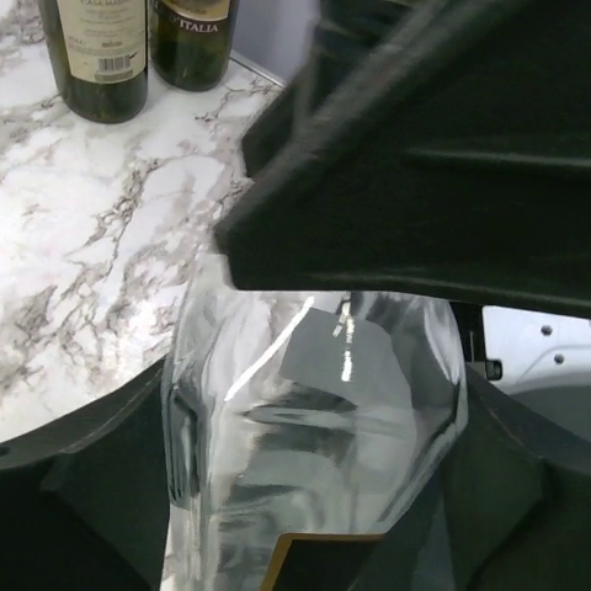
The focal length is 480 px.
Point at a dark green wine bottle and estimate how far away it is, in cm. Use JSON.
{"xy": [97, 37], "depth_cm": 33.9}
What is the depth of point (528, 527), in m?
0.074
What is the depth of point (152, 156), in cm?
42.8
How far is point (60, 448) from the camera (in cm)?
7.6
